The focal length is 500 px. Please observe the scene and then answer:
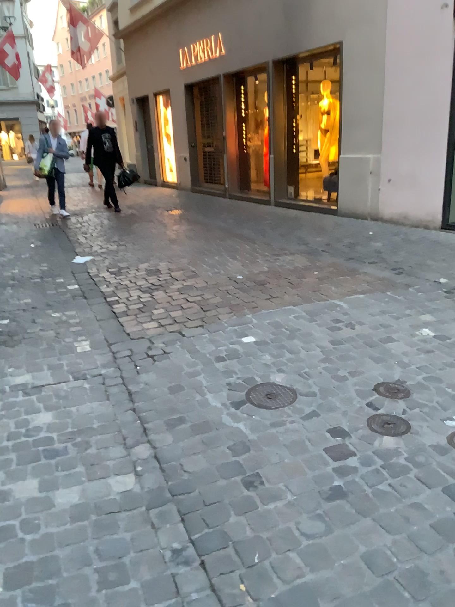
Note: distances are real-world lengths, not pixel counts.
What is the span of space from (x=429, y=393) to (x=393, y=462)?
60 cm

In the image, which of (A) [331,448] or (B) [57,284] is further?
(B) [57,284]

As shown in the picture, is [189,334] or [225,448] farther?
[189,334]

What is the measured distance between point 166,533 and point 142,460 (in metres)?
0.42

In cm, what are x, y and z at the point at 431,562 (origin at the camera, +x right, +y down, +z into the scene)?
(61, 79, 151)

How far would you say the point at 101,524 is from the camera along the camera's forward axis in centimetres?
174

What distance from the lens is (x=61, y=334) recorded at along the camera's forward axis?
136 inches

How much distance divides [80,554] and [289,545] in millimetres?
664

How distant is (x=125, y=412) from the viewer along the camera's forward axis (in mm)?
2441

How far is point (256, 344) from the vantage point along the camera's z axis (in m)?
3.11

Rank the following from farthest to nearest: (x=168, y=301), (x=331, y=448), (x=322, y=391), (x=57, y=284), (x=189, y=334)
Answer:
1. (x=57, y=284)
2. (x=168, y=301)
3. (x=189, y=334)
4. (x=322, y=391)
5. (x=331, y=448)

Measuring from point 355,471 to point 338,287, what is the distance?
2.38 metres

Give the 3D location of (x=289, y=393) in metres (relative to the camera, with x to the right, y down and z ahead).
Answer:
(0.31, 0.48, 2.50)

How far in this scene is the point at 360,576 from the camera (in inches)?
58.4

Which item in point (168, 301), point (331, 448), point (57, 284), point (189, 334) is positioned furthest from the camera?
point (57, 284)

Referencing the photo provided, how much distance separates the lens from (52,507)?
1808 millimetres

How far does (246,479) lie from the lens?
6.27ft

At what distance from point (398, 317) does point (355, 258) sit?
1669mm

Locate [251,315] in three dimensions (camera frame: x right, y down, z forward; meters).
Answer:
(0.18, 0.13, 3.59)

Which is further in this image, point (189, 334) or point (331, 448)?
point (189, 334)

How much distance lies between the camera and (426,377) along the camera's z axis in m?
2.57

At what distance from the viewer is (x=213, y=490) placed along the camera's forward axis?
1864 millimetres

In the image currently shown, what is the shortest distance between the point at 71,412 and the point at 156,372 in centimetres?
56
